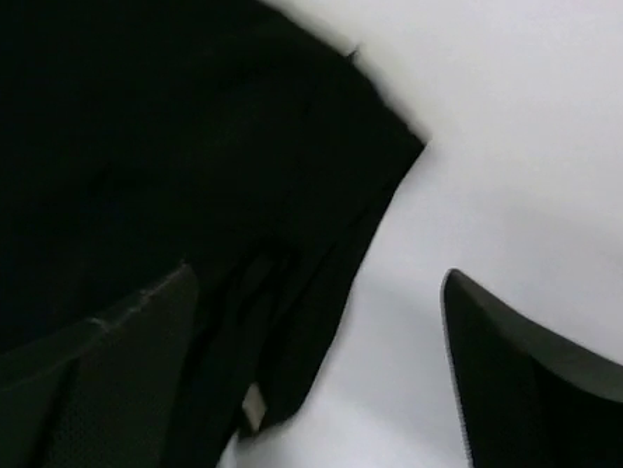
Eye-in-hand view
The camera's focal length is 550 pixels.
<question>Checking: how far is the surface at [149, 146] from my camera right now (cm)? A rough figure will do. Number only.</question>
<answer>30</answer>
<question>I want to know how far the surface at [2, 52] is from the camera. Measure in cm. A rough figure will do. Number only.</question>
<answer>31</answer>
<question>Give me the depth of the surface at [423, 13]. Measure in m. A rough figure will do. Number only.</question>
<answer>0.30</answer>
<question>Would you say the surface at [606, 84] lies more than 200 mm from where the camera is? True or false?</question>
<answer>true</answer>
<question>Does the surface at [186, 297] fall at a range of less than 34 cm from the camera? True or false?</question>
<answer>true</answer>
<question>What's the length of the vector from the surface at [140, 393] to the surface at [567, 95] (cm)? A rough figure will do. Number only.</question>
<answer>28</answer>
